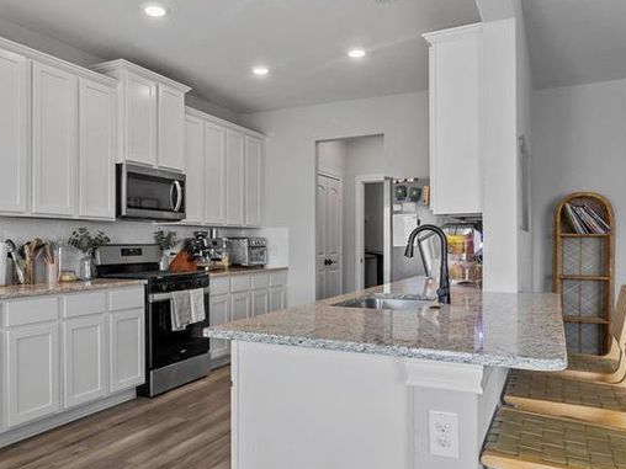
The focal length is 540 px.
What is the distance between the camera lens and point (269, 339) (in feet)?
5.06

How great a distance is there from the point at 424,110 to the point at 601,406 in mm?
4046

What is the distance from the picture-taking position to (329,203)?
6867 millimetres

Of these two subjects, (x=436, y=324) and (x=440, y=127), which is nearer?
(x=436, y=324)

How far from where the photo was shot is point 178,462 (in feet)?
9.14

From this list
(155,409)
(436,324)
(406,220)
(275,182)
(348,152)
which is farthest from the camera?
(348,152)

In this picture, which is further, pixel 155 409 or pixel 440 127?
pixel 155 409

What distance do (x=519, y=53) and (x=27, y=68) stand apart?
3.02 metres

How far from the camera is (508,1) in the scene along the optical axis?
2.69 meters

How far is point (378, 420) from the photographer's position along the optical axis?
1527mm

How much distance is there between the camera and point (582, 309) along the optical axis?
17.1ft

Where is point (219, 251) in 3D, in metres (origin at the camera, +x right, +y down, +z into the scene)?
(-0.96, 0.19, 5.50)

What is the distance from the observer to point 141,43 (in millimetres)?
4095

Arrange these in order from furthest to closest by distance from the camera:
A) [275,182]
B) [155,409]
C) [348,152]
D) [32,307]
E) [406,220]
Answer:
[348,152] > [275,182] > [406,220] > [155,409] > [32,307]

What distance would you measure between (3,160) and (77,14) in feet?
3.57

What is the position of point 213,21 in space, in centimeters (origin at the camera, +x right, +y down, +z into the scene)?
(-68, -144, 372)

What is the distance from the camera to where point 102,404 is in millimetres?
3685

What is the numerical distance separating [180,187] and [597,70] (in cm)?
382

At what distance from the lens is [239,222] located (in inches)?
227

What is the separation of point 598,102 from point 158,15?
4.09 metres

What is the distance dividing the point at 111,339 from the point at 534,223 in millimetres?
3881

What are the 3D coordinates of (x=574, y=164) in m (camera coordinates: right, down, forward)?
(2.53, -0.67, 5.31)
